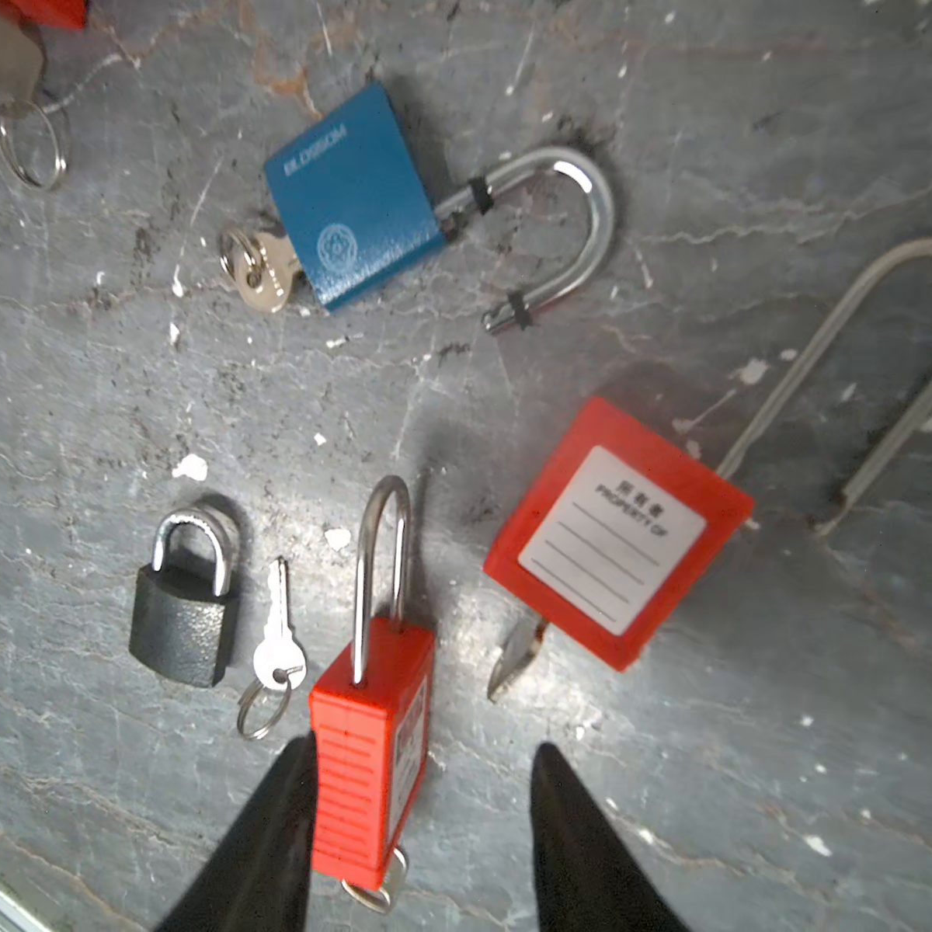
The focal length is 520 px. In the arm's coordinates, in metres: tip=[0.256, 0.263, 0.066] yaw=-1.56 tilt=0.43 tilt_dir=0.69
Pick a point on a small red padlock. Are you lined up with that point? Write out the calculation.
Small red padlock: at (369, 700)
Spot straight below the gripper: (471, 630)
Offset right in the image ≈ -0.016 m
Offset up in the image ≈ -0.001 m
Image right, in the arm's axes = (cos(yaw), sin(yaw)) = (cos(-1.56), sin(-1.56)) = (0.011, -1.000)
Image up, in the arm's axes = (-sin(yaw), cos(yaw)) = (1.000, 0.011)
Move = offset right × image right + offset up × image up = -0.016 × (0.011, -1.000) + (-0.001) × (1.000, 0.011) = (-0.001, 0.016) m
Goal = tip + move = (0.256, 0.263) + (-0.001, 0.016) = (0.255, 0.279) m
Length of the move = √((-0.001)² + 0.016²) = 0.016 m
Lined up (within 0.02 m)? 0.016 < 0.02, so yes
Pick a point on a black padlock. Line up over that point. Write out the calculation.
Black padlock: at (182, 635)
Spot straight below the gripper: (471, 630)
Offset right in the image ≈ -0.086 m
Offset up in the image ≈ -0.006 m
Image right, in the arm's axes = (cos(yaw), sin(yaw)) = (cos(-1.56), sin(-1.56)) = (0.011, -1.000)
Image up, in the arm's axes = (-sin(yaw), cos(yaw)) = (1.000, 0.011)
Move = offset right × image right + offset up × image up = -0.086 × (0.011, -1.000) + (-0.006) × (1.000, 0.011) = (-0.007, 0.086) m
Goal = tip + move = (0.256, 0.263) + (-0.007, 0.086) = (0.249, 0.349) m
Length of the move = √((-0.007)² + 0.086²) = 0.086 m
Already lined up (within 0.02 m)? 0.086 ≥ 0.02, so no
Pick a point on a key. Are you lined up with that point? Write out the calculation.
Key: at (276, 658)
Spot straight below the gripper: (471, 630)
Offset right in the image ≈ -0.062 m
Offset up in the image ≈ -0.015 m
Image right, in the arm's axes = (cos(yaw), sin(yaw)) = (cos(-1.56), sin(-1.56)) = (0.011, -1.000)
Image up, in the arm's axes = (-sin(yaw), cos(yaw)) = (1.000, 0.011)
Move = offset right × image right + offset up × image up = -0.062 × (0.011, -1.000) + (-0.015) × (1.000, 0.011) = (-0.016, 0.062) m
Goal = tip + move = (0.256, 0.263) + (-0.016, 0.062) = (0.240, 0.325) m
Length of the move = √((-0.016)² + 0.062²) = 0.064 m
Lined up (within 0.02 m)? 0.064 ≥ 0.02, so no
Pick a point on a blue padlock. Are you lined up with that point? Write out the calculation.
Blue padlock: at (363, 224)
Spot straight below the gripper: (471, 630)
Offset right in the image ≈ -0.023 m
Offset up in the image ≈ 0.099 m
Image right, in the arm's axes = (cos(yaw), sin(yaw)) = (cos(-1.56), sin(-1.56)) = (0.011, -1.000)
Image up, in the arm's axes = (-sin(yaw), cos(yaw)) = (1.000, 0.011)
Move = offset right × image right + offset up × image up = -0.023 × (0.011, -1.000) + 0.099 × (1.000, 0.011) = (0.099, 0.024) m
Goal = tip + move = (0.256, 0.263) + (0.099, 0.024) = (0.355, 0.287) m
Length of the move = √(0.099² + 0.024²) = 0.102 m
Lined up (within 0.02 m)? 0.102 ≥ 0.02, so no
